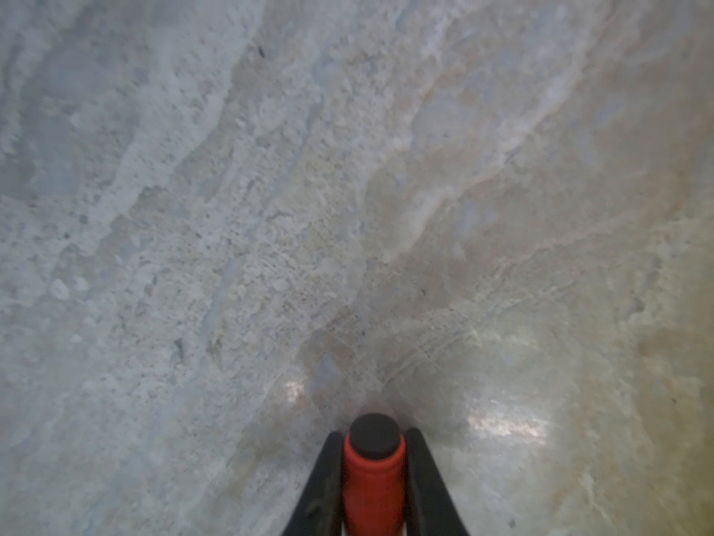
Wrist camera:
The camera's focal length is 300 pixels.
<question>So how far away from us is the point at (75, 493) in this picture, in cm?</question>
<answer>Around 11.0 centimetres.</answer>
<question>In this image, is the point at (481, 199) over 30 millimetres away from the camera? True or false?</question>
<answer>true</answer>
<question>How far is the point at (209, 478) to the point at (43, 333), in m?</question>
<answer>roughly 0.068 metres</answer>
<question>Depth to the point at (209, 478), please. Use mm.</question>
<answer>That's 103 millimetres.</answer>
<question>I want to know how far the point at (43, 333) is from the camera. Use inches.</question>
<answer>Roughly 4.0 inches from the viewpoint.</answer>
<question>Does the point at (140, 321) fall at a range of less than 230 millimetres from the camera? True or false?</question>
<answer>true</answer>
